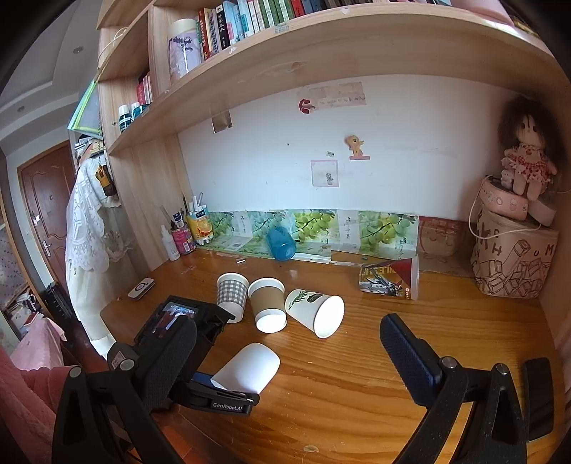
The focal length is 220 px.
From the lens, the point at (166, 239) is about 69 centimetres away.
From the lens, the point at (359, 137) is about 44 centimetres away.
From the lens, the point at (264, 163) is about 59 centimetres away.
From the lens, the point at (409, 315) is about 34 centimetres away.
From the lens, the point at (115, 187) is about 54 centimetres away.
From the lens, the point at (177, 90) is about 25 centimetres away.
